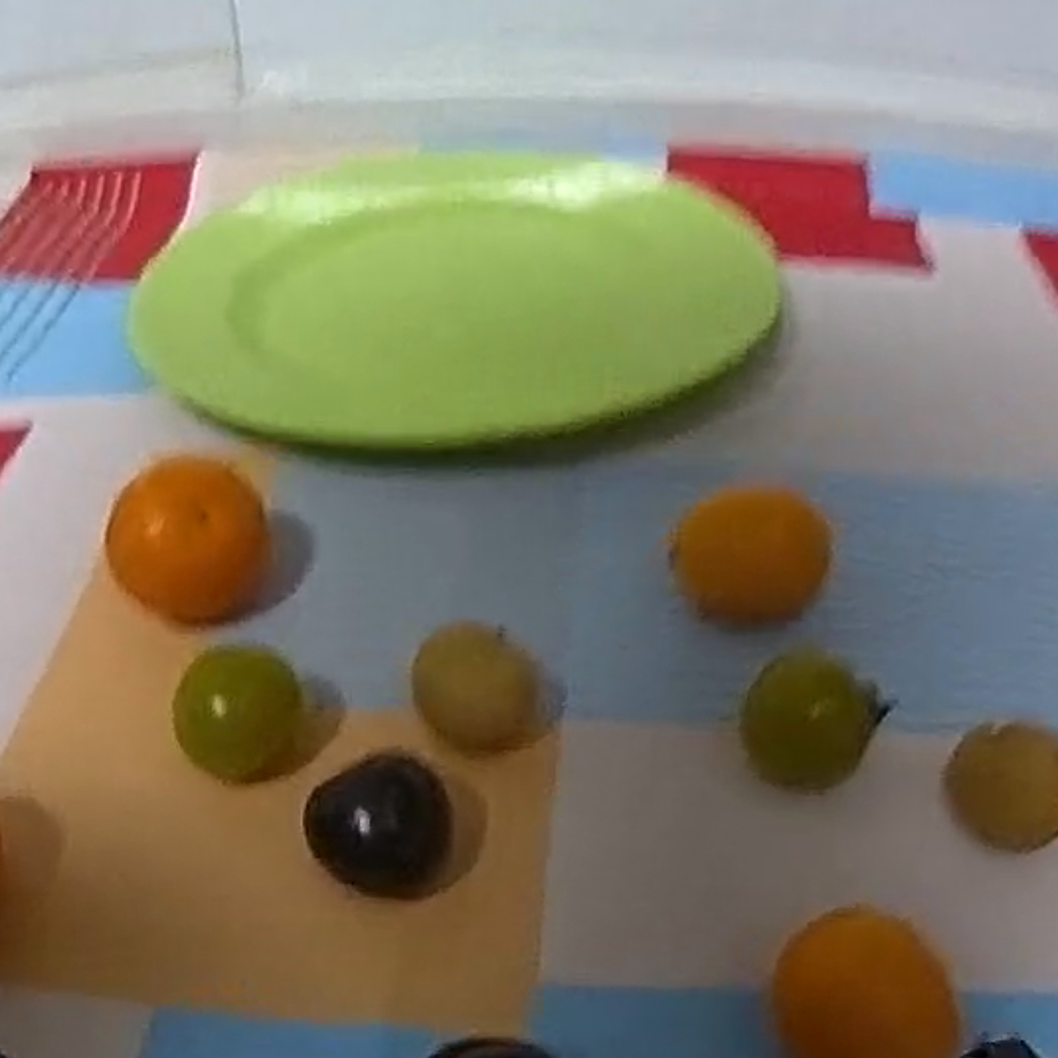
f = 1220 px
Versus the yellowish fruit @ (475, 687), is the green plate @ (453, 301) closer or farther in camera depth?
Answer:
Farther
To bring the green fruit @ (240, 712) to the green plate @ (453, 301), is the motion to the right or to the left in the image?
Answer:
Right
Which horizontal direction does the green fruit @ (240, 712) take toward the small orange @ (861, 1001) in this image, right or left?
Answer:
Right
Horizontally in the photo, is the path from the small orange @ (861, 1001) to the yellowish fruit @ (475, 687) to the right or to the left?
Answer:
Left
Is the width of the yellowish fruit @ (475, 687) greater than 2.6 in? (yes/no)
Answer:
No
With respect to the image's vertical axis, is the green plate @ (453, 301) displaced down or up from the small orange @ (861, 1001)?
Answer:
Up
